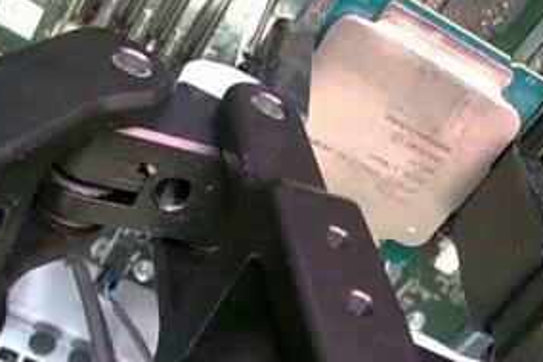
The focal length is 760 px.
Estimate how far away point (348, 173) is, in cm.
15.2
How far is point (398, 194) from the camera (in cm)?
15.5
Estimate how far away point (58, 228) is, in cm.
9.8
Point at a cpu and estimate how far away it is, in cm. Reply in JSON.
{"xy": [413, 129], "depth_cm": 14.7}
